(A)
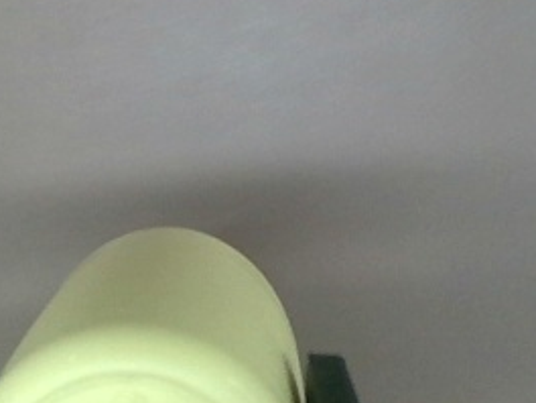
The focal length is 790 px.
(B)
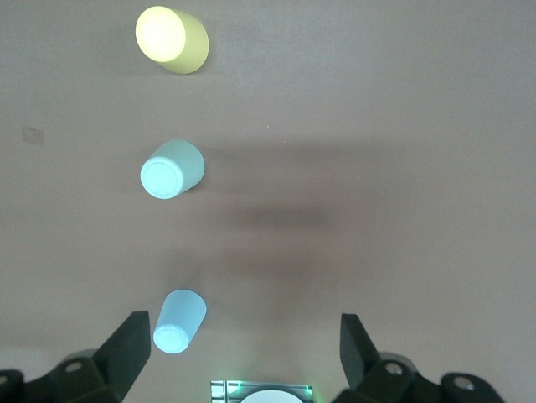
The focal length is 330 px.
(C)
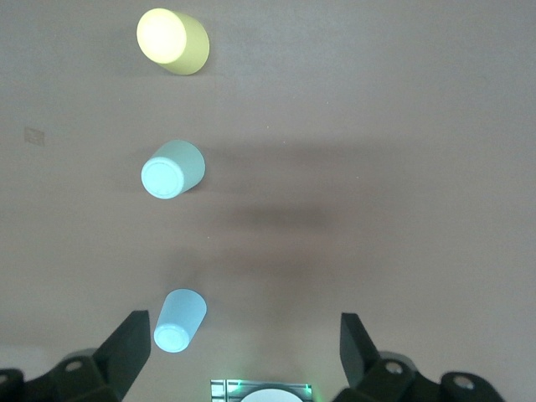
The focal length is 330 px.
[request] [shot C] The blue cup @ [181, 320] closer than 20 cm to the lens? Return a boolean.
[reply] False
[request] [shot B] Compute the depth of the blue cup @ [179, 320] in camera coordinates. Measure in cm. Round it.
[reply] 50
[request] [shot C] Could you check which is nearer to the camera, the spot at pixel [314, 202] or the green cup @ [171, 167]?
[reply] green cup @ [171, 167]
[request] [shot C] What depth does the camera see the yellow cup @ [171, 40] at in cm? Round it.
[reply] 36
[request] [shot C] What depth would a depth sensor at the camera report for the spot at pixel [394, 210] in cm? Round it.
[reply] 51
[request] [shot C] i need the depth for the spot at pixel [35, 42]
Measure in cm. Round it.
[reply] 44
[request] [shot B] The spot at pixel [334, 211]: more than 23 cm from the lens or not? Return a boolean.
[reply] True
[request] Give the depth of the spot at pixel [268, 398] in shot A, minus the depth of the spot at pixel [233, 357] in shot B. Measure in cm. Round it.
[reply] -48
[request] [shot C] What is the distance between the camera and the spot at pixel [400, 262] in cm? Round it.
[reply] 54
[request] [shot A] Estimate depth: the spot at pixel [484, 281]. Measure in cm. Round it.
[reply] 34
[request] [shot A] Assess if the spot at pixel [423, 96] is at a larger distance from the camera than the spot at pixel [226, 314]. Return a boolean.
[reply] True
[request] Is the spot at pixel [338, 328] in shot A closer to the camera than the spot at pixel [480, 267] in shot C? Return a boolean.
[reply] True
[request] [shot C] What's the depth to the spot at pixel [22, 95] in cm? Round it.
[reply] 47
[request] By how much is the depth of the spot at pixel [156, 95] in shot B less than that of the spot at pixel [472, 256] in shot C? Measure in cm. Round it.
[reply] 7
